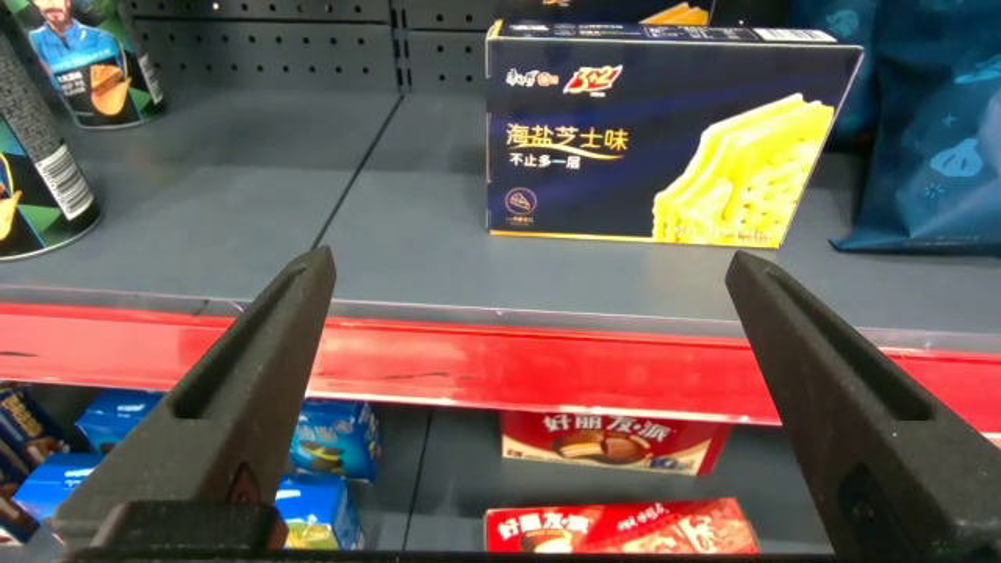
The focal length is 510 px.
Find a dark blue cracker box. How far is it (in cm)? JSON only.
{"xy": [659, 122], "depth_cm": 24.0}
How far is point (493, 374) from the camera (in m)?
0.243
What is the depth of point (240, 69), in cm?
46.6
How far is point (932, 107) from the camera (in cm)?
26.2
